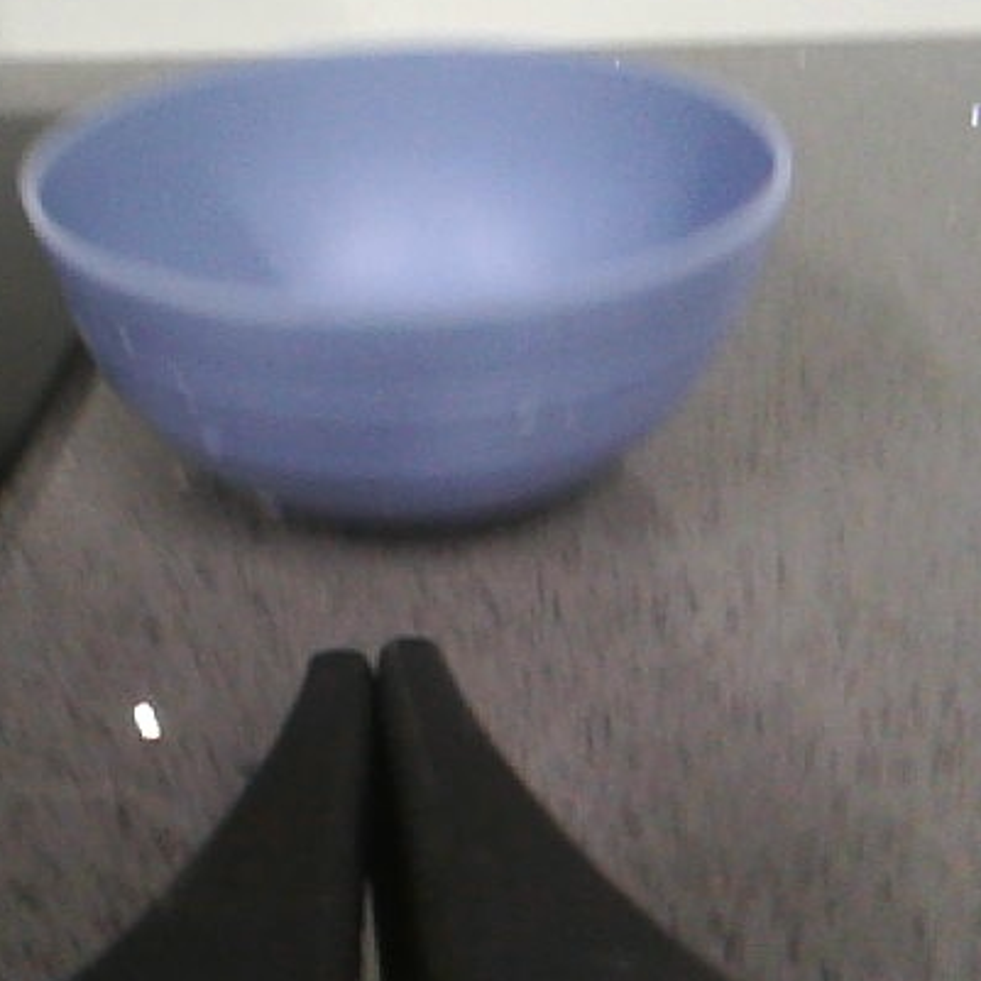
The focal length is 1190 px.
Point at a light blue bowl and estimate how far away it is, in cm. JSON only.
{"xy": [419, 223], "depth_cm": 31.6}
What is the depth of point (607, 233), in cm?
29.3
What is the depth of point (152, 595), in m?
0.24
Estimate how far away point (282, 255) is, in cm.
30.8
